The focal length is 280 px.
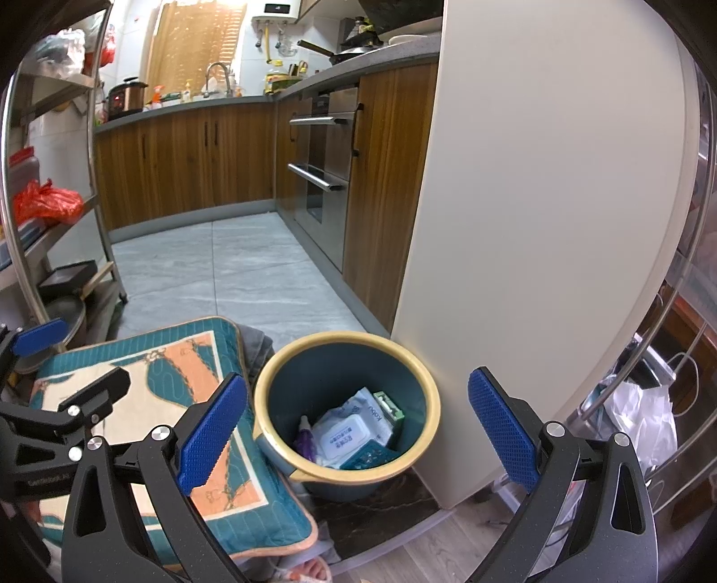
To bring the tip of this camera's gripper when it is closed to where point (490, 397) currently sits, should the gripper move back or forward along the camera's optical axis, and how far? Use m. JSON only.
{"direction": "back", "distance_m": 0.042}

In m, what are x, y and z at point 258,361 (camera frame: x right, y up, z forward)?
(-0.216, -0.138, 0.556)

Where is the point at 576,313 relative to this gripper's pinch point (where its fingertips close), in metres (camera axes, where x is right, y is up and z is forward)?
(0.200, 0.021, 0.069)

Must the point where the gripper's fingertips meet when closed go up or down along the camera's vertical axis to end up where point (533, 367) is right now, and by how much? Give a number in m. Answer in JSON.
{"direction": "down", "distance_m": 0.040}

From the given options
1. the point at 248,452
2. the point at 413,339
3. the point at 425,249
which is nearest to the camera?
the point at 248,452

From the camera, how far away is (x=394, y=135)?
1.730 ft

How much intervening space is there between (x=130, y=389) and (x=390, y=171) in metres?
0.678

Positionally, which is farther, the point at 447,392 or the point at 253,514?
the point at 447,392

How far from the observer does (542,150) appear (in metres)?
0.188

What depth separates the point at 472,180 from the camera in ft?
0.887

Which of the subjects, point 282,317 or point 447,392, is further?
point 282,317

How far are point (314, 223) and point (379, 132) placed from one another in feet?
1.830

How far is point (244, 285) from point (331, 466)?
0.800 m

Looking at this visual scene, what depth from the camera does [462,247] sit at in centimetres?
31.0

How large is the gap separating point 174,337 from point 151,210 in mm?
1417

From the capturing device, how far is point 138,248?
48.02 inches

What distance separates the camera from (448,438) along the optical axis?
39.2 centimetres

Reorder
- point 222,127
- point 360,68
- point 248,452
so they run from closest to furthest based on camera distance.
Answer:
point 248,452
point 360,68
point 222,127

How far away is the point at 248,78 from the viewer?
1.451m

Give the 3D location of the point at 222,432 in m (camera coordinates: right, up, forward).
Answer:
(-0.048, -0.048, 0.081)

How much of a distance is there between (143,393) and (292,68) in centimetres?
216.0

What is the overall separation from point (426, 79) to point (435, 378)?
1.764ft

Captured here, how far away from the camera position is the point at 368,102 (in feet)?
1.874

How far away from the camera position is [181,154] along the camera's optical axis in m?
1.222

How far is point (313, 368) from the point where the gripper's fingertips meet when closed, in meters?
0.355

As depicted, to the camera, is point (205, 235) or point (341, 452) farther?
point (205, 235)

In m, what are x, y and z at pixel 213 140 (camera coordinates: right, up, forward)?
(-0.860, 0.924, 1.282)
